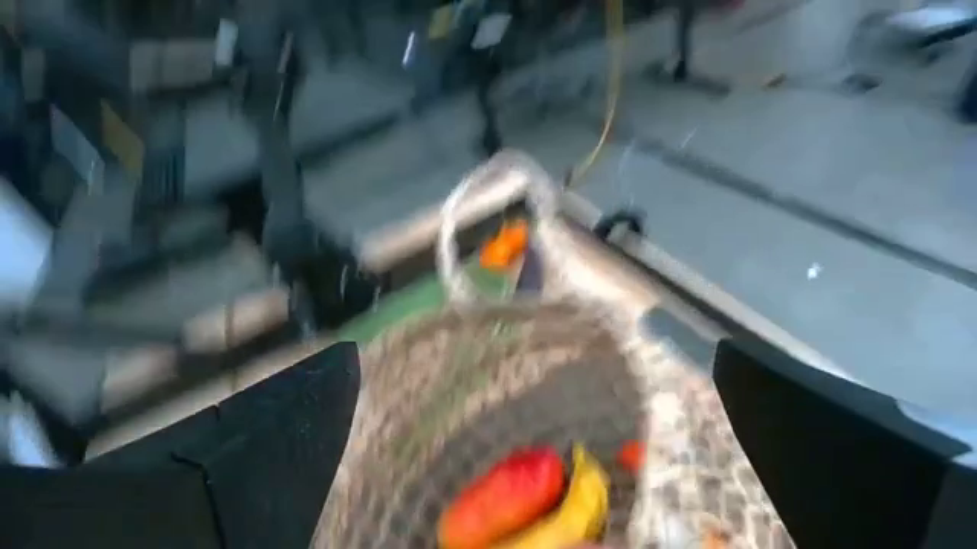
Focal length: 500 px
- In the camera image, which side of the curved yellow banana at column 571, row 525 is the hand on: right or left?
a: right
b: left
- b
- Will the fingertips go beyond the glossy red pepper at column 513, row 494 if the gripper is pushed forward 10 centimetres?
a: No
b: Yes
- a
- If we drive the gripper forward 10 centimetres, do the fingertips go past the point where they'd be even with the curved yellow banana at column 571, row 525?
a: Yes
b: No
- b
